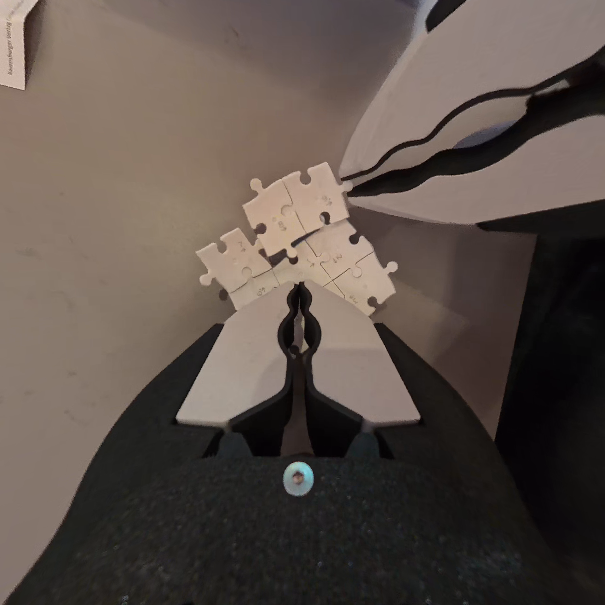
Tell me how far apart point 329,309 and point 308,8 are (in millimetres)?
190

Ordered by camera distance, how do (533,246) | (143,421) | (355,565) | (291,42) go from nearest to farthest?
(355,565)
(143,421)
(291,42)
(533,246)

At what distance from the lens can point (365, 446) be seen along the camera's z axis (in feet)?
0.19

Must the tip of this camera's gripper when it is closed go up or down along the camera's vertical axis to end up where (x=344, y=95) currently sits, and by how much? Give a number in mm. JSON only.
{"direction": "up", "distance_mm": 119}

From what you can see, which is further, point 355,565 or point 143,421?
point 143,421

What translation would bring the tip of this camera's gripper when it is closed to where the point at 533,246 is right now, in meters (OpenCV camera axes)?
(0.164, -0.030, 0.036)

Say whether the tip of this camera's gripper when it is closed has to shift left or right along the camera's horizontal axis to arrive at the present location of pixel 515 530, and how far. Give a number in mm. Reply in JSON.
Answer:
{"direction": "right", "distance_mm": 40}

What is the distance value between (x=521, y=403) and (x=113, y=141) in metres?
0.31

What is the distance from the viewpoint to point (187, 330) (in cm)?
13.8

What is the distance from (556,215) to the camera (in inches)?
3.20

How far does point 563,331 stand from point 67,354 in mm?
307

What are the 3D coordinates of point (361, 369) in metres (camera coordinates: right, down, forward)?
(0.018, 0.020, 0.077)

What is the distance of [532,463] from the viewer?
16.7 centimetres

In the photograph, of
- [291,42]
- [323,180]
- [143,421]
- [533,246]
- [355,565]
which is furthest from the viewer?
[533,246]

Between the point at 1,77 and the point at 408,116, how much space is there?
19.5cm

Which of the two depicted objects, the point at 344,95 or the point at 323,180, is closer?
the point at 323,180

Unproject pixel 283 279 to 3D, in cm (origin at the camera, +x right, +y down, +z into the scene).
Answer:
(-1.0, -1.2, 13.8)

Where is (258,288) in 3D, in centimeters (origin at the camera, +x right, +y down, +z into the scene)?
(-2.4, -0.8, 13.6)

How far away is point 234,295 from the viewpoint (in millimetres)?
134

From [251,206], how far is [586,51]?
114mm

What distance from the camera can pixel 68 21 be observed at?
132 millimetres

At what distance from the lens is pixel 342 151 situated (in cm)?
15.6

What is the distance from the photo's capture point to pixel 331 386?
0.234 feet

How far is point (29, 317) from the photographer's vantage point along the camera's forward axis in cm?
12.5

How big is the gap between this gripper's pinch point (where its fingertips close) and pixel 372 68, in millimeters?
147

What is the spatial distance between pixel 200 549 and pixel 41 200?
0.17m

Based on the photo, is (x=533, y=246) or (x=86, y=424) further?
(x=533, y=246)
